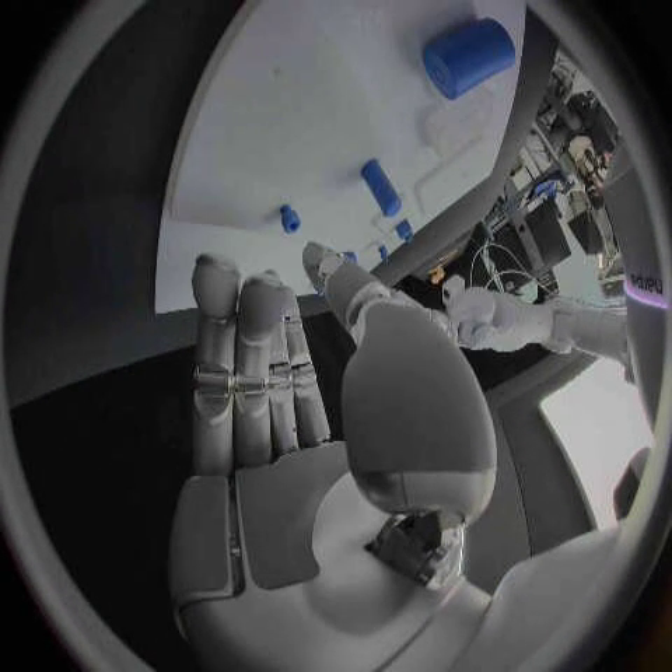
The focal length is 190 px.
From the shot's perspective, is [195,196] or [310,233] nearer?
[195,196]

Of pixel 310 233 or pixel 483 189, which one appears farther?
pixel 483 189

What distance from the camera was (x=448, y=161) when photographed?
163mm

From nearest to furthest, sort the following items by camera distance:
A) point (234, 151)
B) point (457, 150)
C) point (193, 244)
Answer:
point (234, 151) < point (193, 244) < point (457, 150)

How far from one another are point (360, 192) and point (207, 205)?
0.440ft

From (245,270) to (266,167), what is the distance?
3.98 inches

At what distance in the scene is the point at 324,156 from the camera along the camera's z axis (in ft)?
0.349

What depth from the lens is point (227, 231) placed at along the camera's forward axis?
12.0cm

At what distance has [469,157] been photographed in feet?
0.548

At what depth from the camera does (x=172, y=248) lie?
0.329 ft

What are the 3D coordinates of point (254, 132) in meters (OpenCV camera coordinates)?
(-0.040, -0.085, 0.072)

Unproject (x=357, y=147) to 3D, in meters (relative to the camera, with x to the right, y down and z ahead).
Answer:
(0.020, -0.112, 0.113)

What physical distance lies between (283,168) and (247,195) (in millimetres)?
27

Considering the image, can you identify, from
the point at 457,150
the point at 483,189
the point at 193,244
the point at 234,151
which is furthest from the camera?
the point at 483,189

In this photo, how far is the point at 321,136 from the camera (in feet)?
0.303

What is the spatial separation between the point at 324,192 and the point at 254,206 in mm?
58

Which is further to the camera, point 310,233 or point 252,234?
point 310,233

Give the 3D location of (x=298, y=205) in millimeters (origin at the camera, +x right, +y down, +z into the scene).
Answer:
(-26, -84, 136)

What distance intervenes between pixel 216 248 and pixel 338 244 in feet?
0.494

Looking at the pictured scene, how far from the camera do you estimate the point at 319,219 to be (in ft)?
0.549

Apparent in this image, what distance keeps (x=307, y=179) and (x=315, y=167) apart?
10 mm

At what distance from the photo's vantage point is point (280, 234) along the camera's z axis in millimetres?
157

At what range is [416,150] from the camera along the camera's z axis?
0.450 feet
